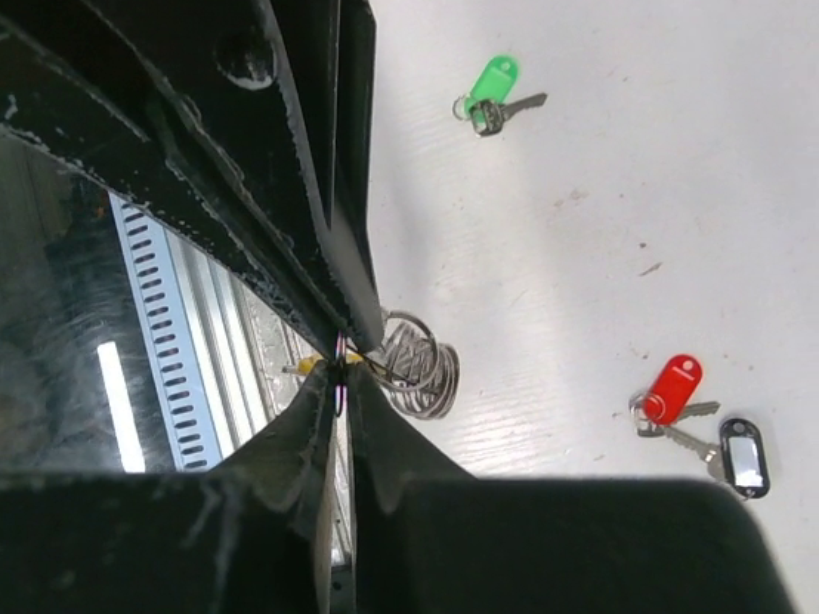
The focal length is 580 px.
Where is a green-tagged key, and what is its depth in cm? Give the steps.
Pixel: (495, 82)
Opposite edges: (464, 119), (514, 59)
Size in the image = sqrt((514 - 464)^2 + (119 - 59)^2) = 78 px
Actual size ≈ 5.3 cm
Distance = focal length * actual size / size in the image = 580 * 5.3 / 78 = 39.4 cm
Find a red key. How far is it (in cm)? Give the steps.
Pixel: (668, 395)
Opposite edges: (651, 421), (693, 358)
Size in the image = sqrt((693 - 651)^2 + (421 - 358)^2) = 76 px
Actual size ≈ 4.8 cm
Distance = focal length * actual size / size in the image = 580 * 4.8 / 76 = 36.6 cm
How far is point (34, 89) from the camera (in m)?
0.076
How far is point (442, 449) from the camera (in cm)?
39.5
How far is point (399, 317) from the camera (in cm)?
40.1
